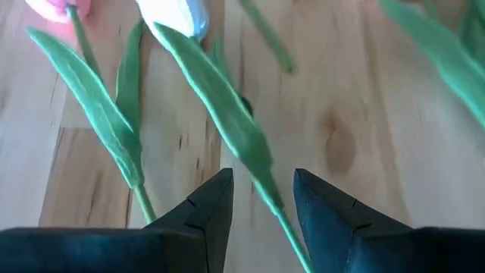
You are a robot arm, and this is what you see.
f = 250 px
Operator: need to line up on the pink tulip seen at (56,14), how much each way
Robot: 11.3 centimetres to the left / 7.4 centimetres up.
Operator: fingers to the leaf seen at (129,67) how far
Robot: 10.1 centimetres.
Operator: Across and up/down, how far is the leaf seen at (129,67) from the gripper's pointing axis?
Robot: 7.6 centimetres to the left / 4.6 centimetres up.
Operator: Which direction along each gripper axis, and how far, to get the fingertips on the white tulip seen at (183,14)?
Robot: 4.0 centimetres to the left / 7.2 centimetres up / 3.8 centimetres forward.
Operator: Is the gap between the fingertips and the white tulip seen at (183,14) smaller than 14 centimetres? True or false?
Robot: True.
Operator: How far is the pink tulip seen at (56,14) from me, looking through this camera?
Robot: 13.3 centimetres.
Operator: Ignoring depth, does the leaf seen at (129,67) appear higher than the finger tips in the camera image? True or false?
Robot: True.
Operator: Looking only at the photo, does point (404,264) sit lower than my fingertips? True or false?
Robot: True.
